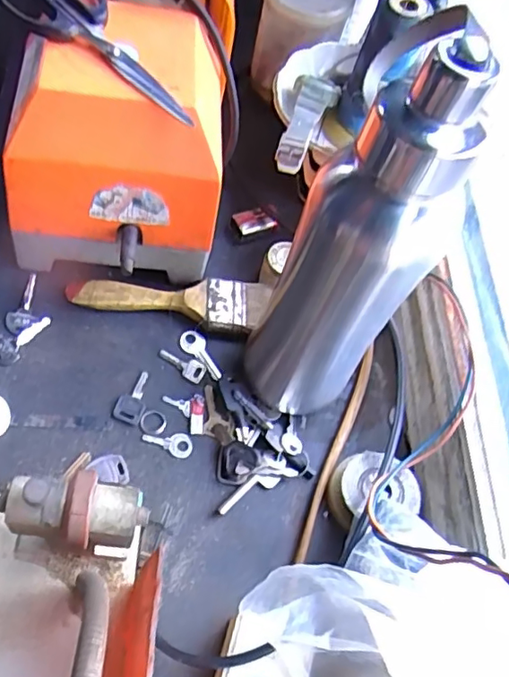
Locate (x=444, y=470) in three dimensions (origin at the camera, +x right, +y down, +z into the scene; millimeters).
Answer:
(134, 96, 426)

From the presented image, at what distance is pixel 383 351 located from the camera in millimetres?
505

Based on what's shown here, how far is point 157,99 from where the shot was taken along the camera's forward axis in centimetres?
37.9

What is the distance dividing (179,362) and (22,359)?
12.6 cm

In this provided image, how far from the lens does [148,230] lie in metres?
0.44

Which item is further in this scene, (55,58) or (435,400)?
(435,400)

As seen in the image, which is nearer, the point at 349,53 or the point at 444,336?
the point at 444,336

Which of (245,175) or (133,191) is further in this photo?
(245,175)

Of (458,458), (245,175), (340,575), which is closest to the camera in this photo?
(340,575)

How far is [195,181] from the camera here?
411 millimetres

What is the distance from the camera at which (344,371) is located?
0.41 meters

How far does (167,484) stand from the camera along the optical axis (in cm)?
42.0

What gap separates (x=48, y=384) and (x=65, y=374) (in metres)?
0.01

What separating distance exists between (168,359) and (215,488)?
0.368 ft

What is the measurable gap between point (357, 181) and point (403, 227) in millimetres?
34

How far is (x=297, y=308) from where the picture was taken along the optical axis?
1.309 feet

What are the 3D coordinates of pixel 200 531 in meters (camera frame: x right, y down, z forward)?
(-0.040, 0.141, 0.407)

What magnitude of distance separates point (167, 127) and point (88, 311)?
166mm

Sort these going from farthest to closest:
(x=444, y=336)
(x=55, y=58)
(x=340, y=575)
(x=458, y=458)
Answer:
1. (x=444, y=336)
2. (x=458, y=458)
3. (x=55, y=58)
4. (x=340, y=575)

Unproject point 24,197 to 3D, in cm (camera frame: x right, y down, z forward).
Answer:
(-16.8, -10.3, 40.4)

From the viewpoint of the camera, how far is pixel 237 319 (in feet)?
1.60

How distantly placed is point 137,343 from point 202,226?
0.362 feet

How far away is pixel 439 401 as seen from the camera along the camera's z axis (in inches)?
17.71
